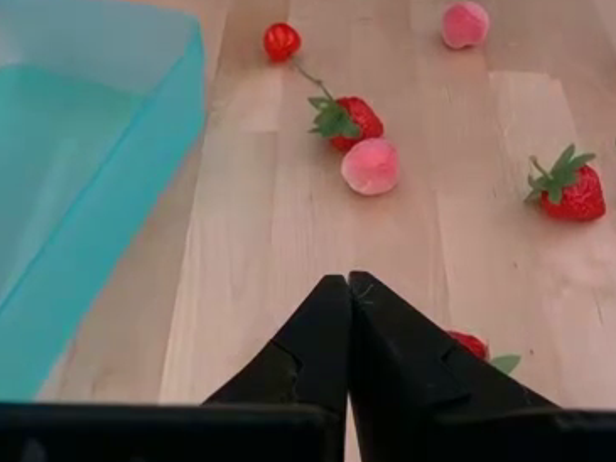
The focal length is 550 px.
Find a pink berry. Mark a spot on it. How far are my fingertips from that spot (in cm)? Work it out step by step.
Where the fingertips would meet: at (347, 298), depth ≈ 11.0 cm
Pink berry: at (368, 164), depth ≈ 30.5 cm
Ahead = object depth - fingertip depth = 30.5 - 11.0 = 19.5 cm
Right of the fingertips ≈ 3.0 cm
Down from the fingertips ≈ -4.1 cm
Distance = sqrt(ahead^2 + right^2 + down^2) = sqrt(19.5^2 + 3.0^2 + (-4.1)^2) = 20.2 cm
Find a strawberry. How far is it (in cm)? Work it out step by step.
Position in the image: (567, 189)
Opposite edges: (529, 182), (599, 182)
Apparent size = 599 - 529 = 70 px
True size ≈ 3.7 cm
Depth = focal length * true size / apparent size = 550 * 3.7 / 70 = 29.1 cm
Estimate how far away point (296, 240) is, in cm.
30.4
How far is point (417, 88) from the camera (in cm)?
37.2
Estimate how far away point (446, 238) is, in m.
0.302
